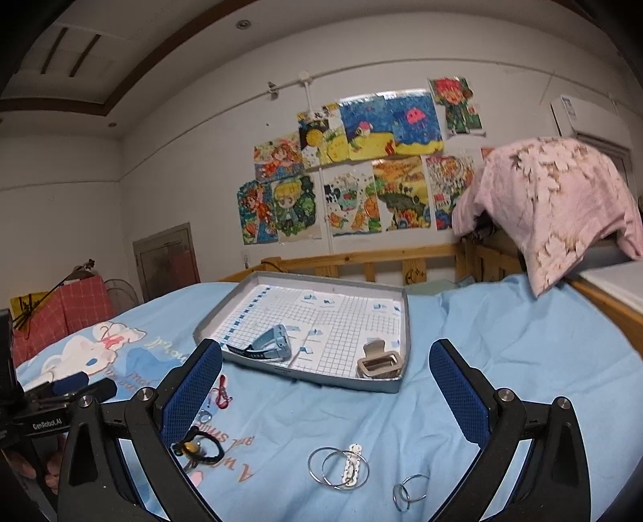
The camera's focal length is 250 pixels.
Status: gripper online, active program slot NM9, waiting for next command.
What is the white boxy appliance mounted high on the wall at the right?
An air conditioner

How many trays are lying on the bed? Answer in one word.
One

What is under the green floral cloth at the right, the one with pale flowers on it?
The floral cloth is pink, not green; what's under it is hidden.

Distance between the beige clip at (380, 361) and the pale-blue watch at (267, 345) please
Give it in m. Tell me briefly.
0.171 m

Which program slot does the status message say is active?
NM9

